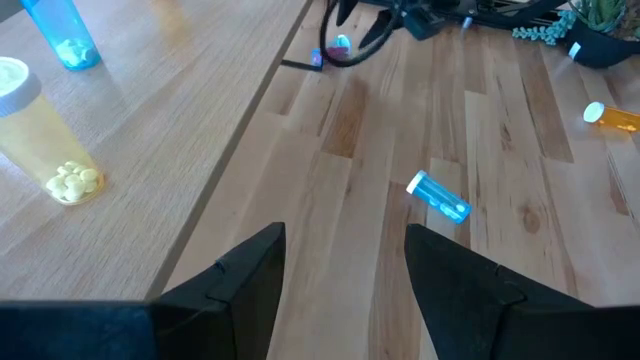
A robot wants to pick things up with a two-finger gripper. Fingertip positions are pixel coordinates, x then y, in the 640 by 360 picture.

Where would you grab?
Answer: [[404, 178], [473, 223]]

